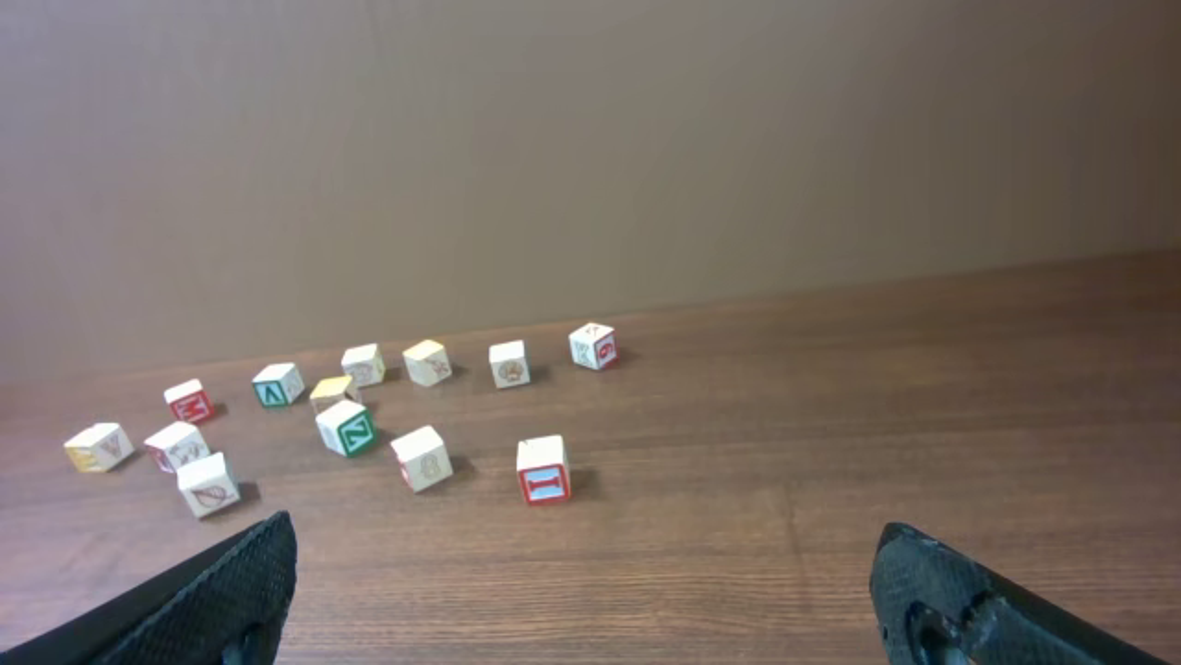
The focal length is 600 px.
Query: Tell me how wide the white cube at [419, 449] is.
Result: approx. 1.2 in
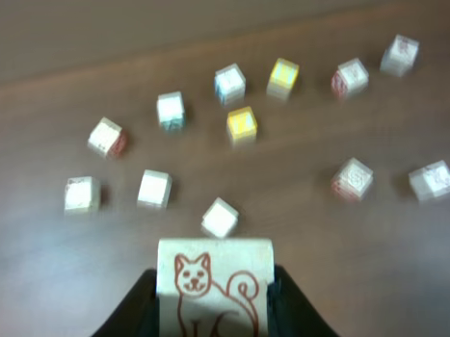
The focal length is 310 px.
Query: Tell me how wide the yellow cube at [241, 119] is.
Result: approx. 1.3 in
